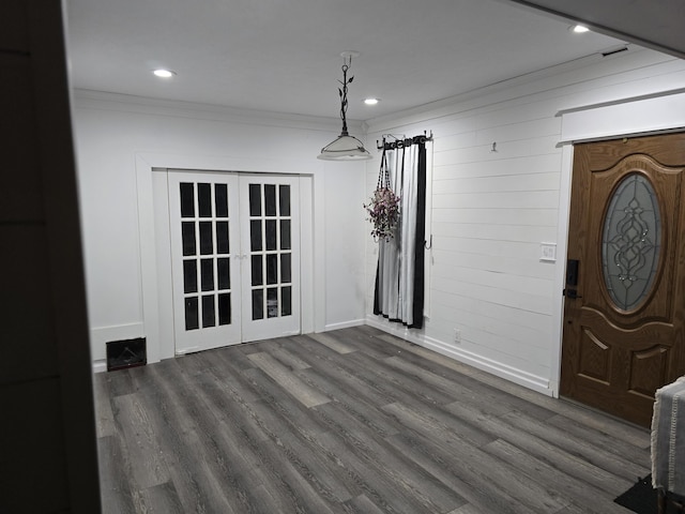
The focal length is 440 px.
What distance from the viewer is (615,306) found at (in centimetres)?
327

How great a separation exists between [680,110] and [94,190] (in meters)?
4.84

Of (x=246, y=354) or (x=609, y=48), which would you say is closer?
(x=609, y=48)

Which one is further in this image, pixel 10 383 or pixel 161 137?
pixel 161 137

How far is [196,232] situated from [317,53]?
8.40ft

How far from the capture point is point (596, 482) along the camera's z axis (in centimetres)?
260

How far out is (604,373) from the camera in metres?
3.38

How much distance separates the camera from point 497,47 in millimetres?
3016

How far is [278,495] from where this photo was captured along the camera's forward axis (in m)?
2.51

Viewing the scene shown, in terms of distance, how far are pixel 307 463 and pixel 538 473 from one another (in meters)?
1.45

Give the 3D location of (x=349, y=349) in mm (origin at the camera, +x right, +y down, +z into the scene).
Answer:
(81, 1076, 5055)

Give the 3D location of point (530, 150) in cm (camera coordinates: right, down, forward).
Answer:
(162, -92, 375)

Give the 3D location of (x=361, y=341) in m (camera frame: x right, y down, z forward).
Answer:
(0.23, 1.04, 5.37)

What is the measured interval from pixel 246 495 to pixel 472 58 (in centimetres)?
331

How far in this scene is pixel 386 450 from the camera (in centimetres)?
296

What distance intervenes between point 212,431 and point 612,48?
396 centimetres

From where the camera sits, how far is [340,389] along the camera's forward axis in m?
3.97

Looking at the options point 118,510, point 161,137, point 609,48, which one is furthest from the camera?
point 161,137

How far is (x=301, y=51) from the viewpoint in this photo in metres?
3.07

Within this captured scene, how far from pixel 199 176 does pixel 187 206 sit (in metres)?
0.36

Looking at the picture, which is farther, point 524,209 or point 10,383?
point 524,209

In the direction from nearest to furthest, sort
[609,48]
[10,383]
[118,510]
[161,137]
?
[10,383]
[118,510]
[609,48]
[161,137]

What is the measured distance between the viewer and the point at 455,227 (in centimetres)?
454
